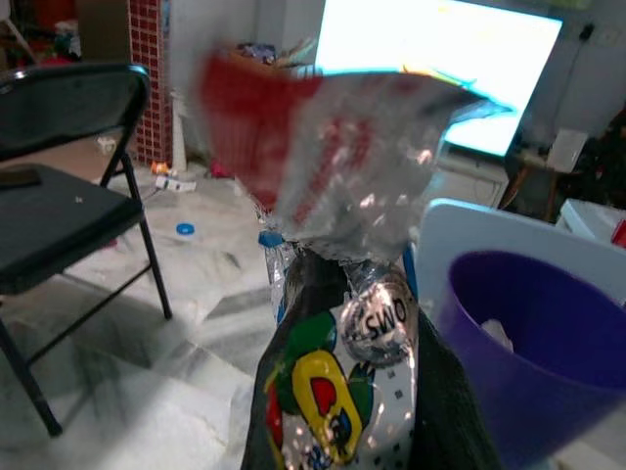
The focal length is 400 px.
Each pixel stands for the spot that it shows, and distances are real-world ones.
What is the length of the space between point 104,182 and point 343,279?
115.1 cm

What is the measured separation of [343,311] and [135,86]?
96.6 cm

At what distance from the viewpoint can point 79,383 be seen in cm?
98.8

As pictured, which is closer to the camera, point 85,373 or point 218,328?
point 85,373

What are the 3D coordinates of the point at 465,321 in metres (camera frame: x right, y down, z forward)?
(0.198, 0.118, 0.522)

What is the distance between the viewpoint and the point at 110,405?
95.1 cm

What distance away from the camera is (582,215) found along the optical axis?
129.1 cm

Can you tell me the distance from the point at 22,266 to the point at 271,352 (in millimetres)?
928

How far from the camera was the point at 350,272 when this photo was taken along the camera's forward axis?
0.208 feet

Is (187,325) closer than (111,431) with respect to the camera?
No

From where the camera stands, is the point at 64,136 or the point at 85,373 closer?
the point at 64,136

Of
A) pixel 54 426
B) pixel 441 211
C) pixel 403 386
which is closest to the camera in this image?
pixel 403 386

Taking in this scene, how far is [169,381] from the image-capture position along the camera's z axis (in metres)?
1.04

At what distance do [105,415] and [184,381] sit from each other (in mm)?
192

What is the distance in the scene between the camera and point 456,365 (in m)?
0.07

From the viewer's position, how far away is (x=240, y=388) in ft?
3.46

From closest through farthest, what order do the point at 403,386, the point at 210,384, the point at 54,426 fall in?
the point at 403,386
the point at 54,426
the point at 210,384

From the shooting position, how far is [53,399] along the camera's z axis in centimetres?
94.2

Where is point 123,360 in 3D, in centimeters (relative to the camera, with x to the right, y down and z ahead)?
(-51.6, 34.8, 106.6)

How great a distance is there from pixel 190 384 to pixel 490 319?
76.0 centimetres

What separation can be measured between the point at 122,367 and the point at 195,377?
7.53 inches

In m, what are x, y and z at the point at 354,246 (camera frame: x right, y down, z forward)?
(0.006, 0.002, 0.065)

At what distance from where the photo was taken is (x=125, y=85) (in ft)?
2.77
